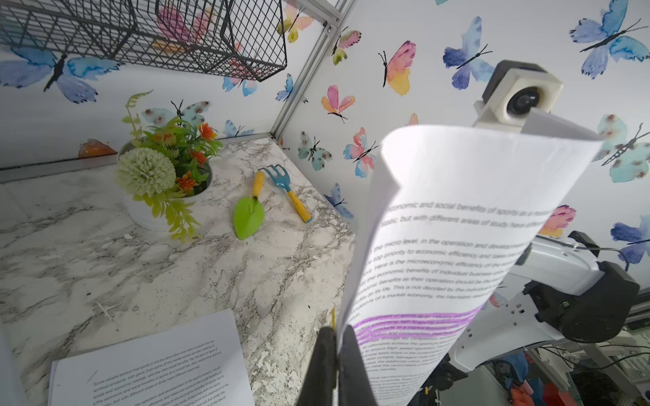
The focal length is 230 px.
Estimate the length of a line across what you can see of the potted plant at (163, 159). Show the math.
Real size ≈ 19.0 cm
Edges: (144, 227), (176, 115)
Size in pixels = √((176 − 144)² + (227 − 115)²) = 116 px
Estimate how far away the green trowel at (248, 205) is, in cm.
54.0
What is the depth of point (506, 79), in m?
0.161
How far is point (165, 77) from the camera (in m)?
0.443
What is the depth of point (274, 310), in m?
0.467
